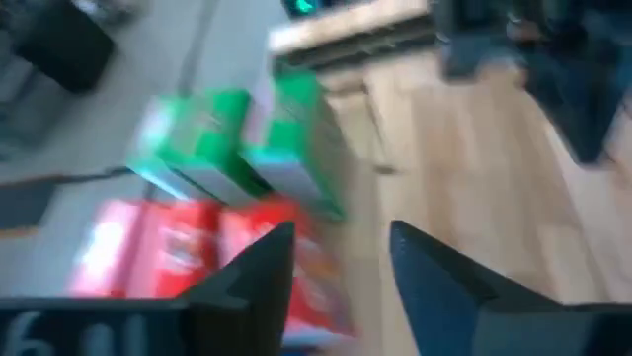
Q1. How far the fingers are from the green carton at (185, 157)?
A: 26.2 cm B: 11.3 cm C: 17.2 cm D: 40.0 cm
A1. C

